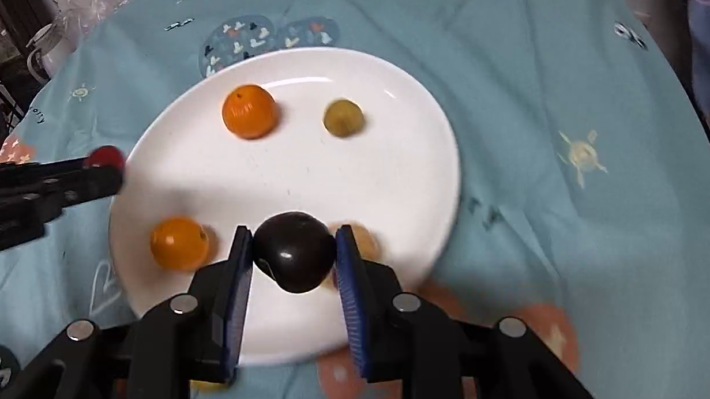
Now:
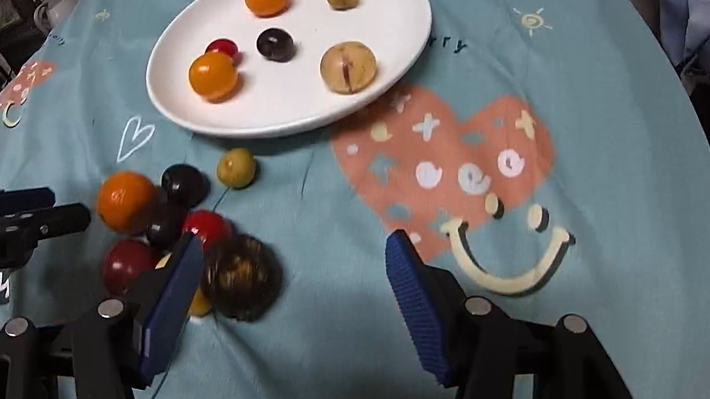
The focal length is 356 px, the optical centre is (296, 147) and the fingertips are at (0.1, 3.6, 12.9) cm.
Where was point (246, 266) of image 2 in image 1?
out of view
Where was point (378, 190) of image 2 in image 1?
out of view
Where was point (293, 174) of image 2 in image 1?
[271, 388]
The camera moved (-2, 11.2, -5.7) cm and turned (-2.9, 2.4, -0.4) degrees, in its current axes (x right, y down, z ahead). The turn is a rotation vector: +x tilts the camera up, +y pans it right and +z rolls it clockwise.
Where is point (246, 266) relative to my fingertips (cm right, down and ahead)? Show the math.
Match in image 1: out of view, so can't triangulate
Depth ≈ 17.7 cm
Right of the camera ≈ -2.6 cm
Down from the camera ≈ 6.2 cm
From the fingertips = (right, down, depth) − fingertips = (-2.6, 6.2, 17.7) − (0.1, 3.6, 12.9) = (-2.7, 2.6, 4.8) cm
Would the fingertips close on that exact spot? no
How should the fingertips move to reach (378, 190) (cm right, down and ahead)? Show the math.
Match in image 1: out of view, so can't triangulate
Depth ≈ 21.0 cm
Right of the camera ≈ 5.0 cm
Down from the camera ≈ 2.6 cm
From the fingertips = (right, down, depth) − fingertips = (5.0, 2.6, 21.0) − (0.1, 3.6, 12.9) = (4.9, -1.0, 8.1) cm
Would the fingertips close on that exact spot? no
